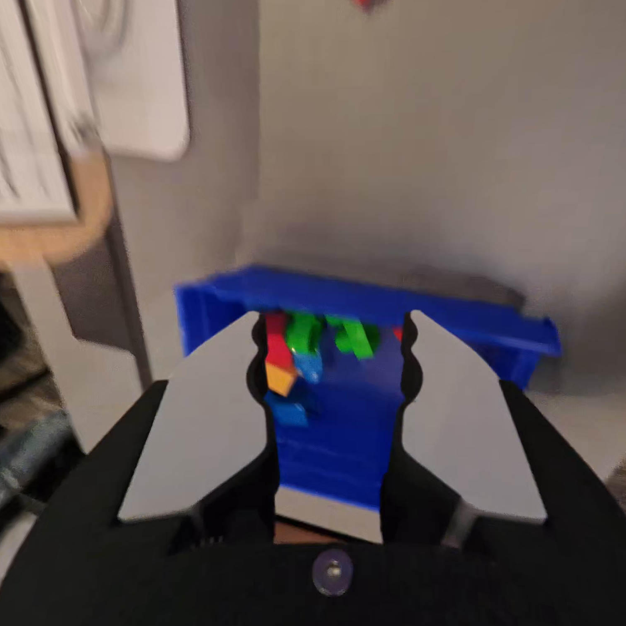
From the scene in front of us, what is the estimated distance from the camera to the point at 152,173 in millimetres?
352

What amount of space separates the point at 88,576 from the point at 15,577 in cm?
1.1

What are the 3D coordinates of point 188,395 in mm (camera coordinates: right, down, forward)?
(-31, 22, 87)

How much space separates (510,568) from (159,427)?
0.242ft

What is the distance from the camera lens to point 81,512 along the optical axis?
0.061m

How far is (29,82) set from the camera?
19.3 centimetres

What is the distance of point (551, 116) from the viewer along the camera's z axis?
9.35 inches

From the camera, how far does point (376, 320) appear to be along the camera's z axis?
0.234m

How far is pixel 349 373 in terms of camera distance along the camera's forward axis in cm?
37.8

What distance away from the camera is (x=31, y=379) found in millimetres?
967

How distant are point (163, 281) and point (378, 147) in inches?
10.76

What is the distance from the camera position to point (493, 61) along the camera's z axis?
0.237m

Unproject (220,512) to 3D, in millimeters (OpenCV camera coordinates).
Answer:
(-17, 39, 63)

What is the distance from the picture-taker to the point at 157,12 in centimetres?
28.9

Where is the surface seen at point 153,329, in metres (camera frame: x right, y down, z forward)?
(-0.197, 0.024, 0.441)

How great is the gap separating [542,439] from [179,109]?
0.357 metres

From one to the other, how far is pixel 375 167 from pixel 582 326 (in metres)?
0.233

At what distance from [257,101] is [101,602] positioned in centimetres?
32.7
